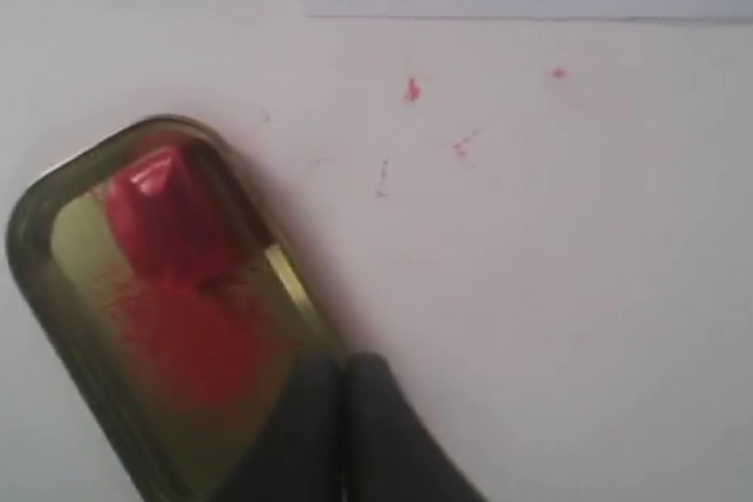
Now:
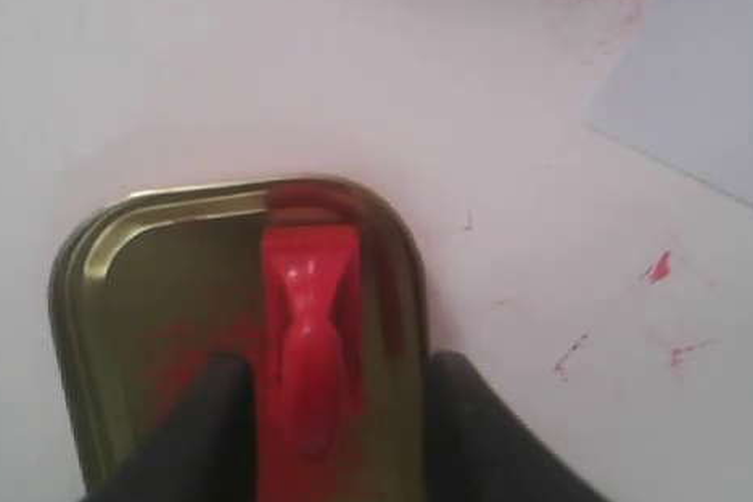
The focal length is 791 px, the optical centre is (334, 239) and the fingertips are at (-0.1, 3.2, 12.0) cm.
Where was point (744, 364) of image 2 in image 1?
[512, 134]
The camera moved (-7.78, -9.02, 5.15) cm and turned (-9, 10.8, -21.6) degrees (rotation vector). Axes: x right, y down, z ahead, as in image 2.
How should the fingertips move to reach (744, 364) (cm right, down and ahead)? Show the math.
Match in image 1: (512, 134)
Lens distortion: small
Corrected for the turn = (512, 134) rotated by (9, -10.8, 21.6) degrees = (415, 58)
Disparity in x = 415 - 744 = -329 px
Pixels from centre = 415 - 334 = 81 px
Depth = (focal length × move right - pixels from centre × move ahead) / disparity = (791 × (-7.78) - 81 × 5.15) / (-329) = (-6153.98 - 417.15) / (-329) = -6571.13 / (-329) = 20.0 cm
Right of the camera ≈ 10.2 cm
Down from the camera ≈ 3.1 cm
Offset = (right, down, depth) - fingertips = (10.2, 3.1, 20.0) - (-0.1, 3.2, 12.0) = (10.3, -0.1, 8.0) cm
Between the fingers? no
